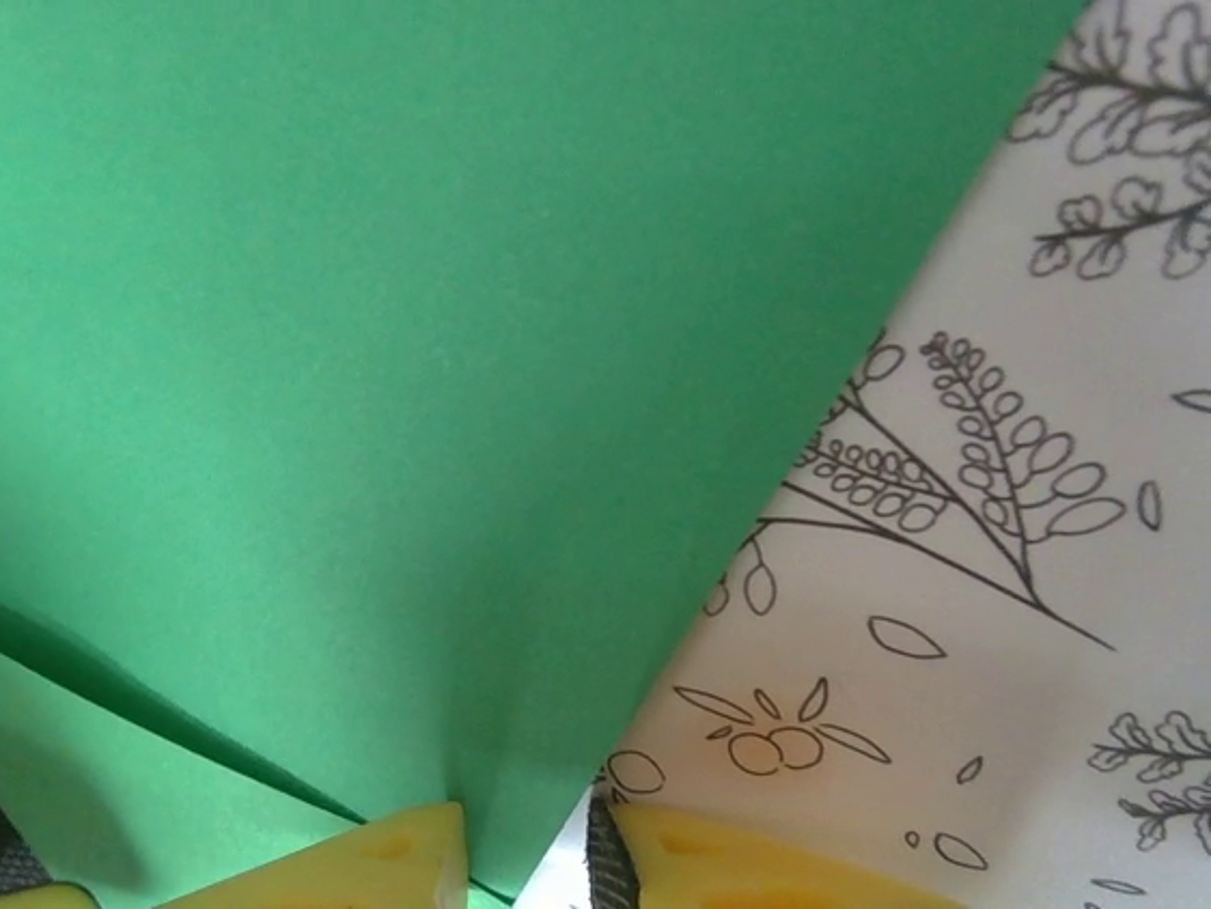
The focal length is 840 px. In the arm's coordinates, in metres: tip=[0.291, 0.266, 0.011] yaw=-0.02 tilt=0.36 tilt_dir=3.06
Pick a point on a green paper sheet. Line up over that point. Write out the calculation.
Green paper sheet: at (373, 367)
Going straight down, the gripper lands at: (538, 836)
Error right in the image: about -0.013 m
Error up in the image: about 0.054 m
Image right, in the arm's axes = (cos(yaw), sin(yaw)) = (cos(-0.02), sin(-0.02)) = (1.000, -0.020)
Image up, in the arm's axes = (-sin(yaw), cos(yaw)) = (0.020, 1.000)
Move = error right * image right + error up * image up = -0.013 * (1.000, -0.020) + 0.054 * (0.020, 1.000) = (-0.012, 0.054) m
Target = tip + move = (0.291, 0.266) + (-0.012, 0.054) = (0.279, 0.320) m
Distance to move = sqrt((-0.012)^2 + 0.054^2) = 0.055 m
Lined up before the move (within 0.02 m)? 0.055 >= 0.02, so no
